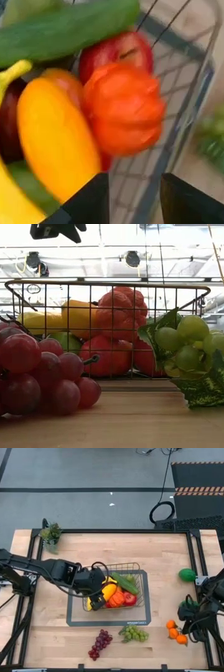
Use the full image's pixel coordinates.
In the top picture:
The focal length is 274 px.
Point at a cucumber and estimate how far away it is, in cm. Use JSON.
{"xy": [48, 31], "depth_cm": 22.8}
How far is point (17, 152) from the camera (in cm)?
23.7
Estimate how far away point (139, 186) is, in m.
0.332
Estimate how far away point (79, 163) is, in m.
0.204
